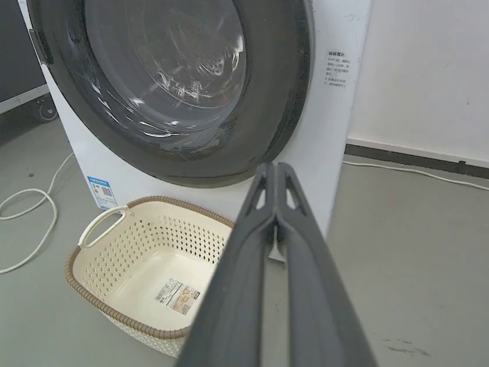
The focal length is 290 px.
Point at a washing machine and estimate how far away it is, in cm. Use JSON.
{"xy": [199, 40], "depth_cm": 46.4}
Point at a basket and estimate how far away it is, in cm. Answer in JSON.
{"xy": [139, 271], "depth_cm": 64.7}
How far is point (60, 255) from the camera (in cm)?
68.4
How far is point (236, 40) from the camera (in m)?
0.44
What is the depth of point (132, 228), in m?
0.63
